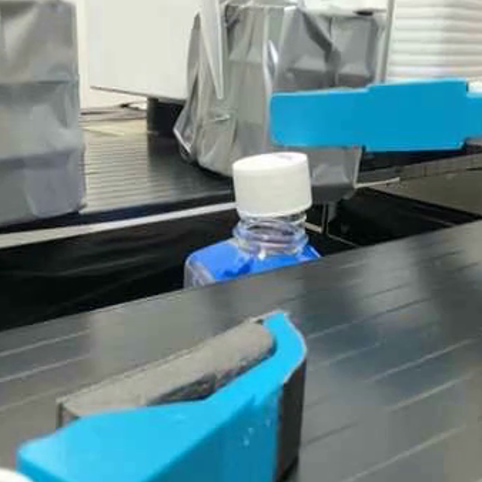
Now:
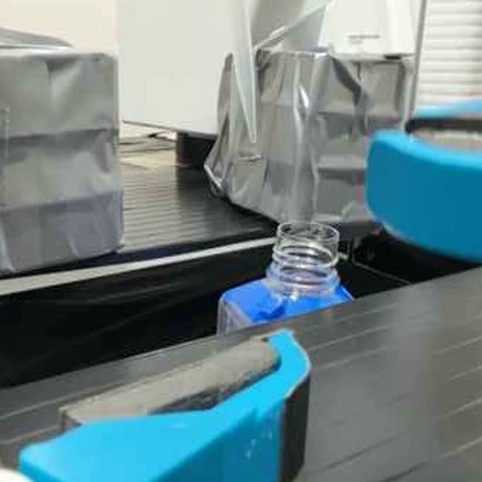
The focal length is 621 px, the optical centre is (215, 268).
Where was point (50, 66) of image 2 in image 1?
[3, 11]
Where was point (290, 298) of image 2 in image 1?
[256, 257]
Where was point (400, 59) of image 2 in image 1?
[371, 15]
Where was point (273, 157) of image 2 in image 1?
[242, 117]
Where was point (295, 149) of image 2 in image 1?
[265, 108]
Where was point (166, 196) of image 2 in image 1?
[134, 161]
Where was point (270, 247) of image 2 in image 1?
[237, 208]
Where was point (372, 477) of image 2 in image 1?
[332, 423]
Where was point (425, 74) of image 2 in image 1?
[398, 35]
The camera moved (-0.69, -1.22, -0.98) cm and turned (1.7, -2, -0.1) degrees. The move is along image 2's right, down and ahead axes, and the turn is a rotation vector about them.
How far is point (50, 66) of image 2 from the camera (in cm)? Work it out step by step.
Same point in image 1: (3, 11)
Lens distortion: small
With the camera's turn undone = (3, 11) rotated by (-1.7, 2, 0.1) degrees = (30, 35)
Parallax in y = 35 - 66 = -31 px
Pixels from centre = 35 - 268 = -233 px
Depth = (focal length * move down - pixels from centre * move ahead) / parallax = (621 * (-1.22) - (-233) * (-0.98)) / (-31) = (-757.62 - 228.34) / (-31) = -985.96 / (-31) = 31.8 cm
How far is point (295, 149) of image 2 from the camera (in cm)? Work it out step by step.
Same point in image 1: (265, 108)
Lens distortion: small
With the camera's turn undone = (265, 108) rotated by (-1.7, 2, 0.1) degrees = (287, 127)
Parallax in y = 127 - 149 = -22 px
Pixels from centre = 127 - 268 = -141 px
Depth = (focal length * move down - pixels from centre * move ahead) / parallax = (621 * (-1.22) - (-141) * (-0.98)) / (-22) = (-757.62 - 138.18) / (-22) = -895.8 / (-22) = 40.7 cm
